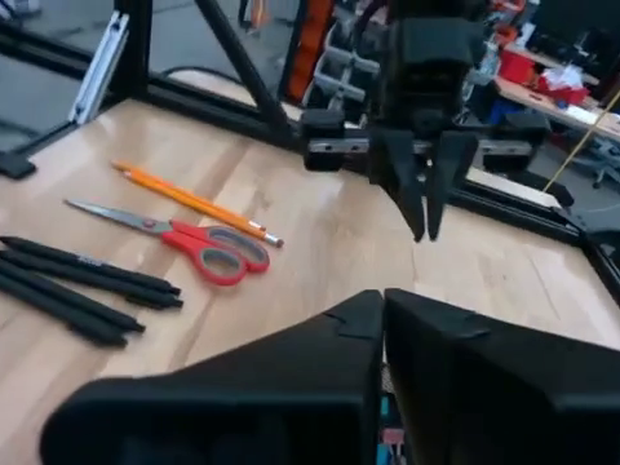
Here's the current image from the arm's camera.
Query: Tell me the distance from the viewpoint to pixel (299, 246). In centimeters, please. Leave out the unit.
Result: 44.6
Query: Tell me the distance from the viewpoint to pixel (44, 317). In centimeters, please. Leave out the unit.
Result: 30.6
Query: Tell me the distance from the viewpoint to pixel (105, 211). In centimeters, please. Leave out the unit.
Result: 40.4
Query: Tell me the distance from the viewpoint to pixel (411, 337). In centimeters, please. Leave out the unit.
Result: 8.8
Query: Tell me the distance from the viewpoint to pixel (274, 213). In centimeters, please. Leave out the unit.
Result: 48.1
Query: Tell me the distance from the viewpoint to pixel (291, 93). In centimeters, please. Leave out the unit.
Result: 231.4
